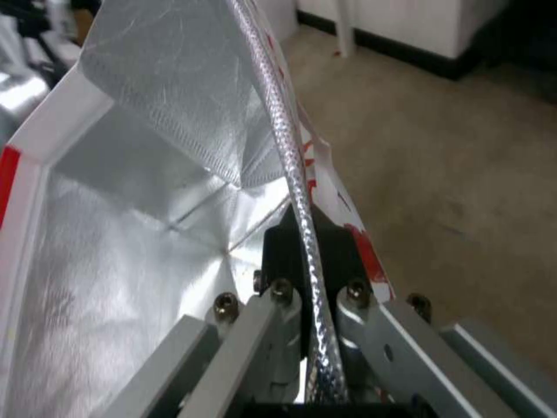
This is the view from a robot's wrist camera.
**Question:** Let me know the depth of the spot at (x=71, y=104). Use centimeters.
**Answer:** 20.3

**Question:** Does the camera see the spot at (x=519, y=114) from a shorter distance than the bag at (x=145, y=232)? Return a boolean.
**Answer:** False

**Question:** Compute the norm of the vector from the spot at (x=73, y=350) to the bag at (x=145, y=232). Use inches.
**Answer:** 3.7

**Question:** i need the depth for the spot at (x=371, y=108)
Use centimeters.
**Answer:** 92.0

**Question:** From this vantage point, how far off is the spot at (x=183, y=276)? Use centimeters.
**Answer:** 30.2

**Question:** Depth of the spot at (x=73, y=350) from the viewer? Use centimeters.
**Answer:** 22.3

